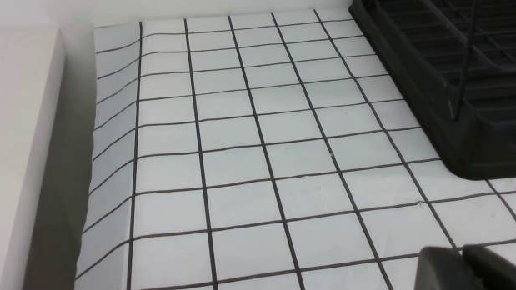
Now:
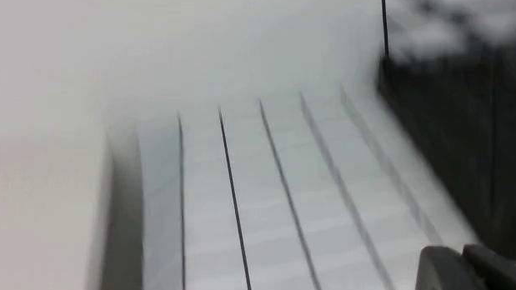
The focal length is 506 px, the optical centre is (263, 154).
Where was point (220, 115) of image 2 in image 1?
[186, 28]
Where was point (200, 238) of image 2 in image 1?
[156, 143]
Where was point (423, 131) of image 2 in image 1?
[394, 55]
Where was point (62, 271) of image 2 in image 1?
[4, 166]
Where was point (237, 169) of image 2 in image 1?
[201, 81]
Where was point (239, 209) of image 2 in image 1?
[200, 119]
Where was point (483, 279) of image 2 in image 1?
on the gripper
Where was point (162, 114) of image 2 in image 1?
[122, 22]
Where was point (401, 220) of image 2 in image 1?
[365, 138]
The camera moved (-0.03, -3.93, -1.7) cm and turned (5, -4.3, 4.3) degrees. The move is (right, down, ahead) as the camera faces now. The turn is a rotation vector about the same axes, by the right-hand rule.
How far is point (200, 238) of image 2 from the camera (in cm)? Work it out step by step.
Same point in image 1: (156, 143)
Lens distortion: small
With the camera's turn undone = (156, 143) rotated by (-5, 4.3, -4.3) degrees = (196, 194)
Shift in y = 194 - 238 = -44 px
Pixels from centre = 194 - 154 = 40 px
Depth = (focal length * move down - pixels from centre * move ahead) / shift = (506 * (-3.93) - 40 * (-1.7)) / (-44) = (-1988.58 - (-68)) / (-44) = -1920.58 / (-44) = 43.6 cm
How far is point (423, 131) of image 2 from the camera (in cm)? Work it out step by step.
Same point in image 1: (394, 55)
Lens distortion: small
With the camera's turn undone = (394, 55) rotated by (-5, 4.3, -4.3) degrees = (427, 88)
Shift in y = 88 - 131 = -43 px
Pixels from centre = 88 - 154 = -66 px
Depth = (focal length * move down - pixels from centre * move ahead) / shift = (506 * (-3.93) - (-66) * (-1.7)) / (-43) = (-1988.58 - 112.2) / (-43) = -2100.78 / (-43) = 48.9 cm
